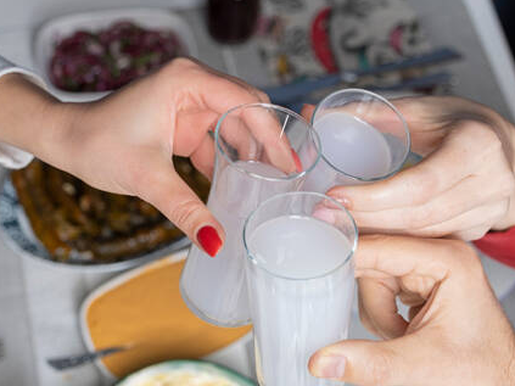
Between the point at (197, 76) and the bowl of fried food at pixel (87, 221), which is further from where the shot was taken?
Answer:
The bowl of fried food at pixel (87, 221)
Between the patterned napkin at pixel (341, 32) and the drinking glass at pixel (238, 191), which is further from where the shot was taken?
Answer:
The patterned napkin
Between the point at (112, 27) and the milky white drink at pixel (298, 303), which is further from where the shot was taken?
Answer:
The point at (112, 27)
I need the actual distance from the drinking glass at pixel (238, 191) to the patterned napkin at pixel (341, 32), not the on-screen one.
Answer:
39.4 centimetres
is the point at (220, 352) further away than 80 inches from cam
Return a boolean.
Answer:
False
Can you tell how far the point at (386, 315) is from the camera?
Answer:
85.2 centimetres
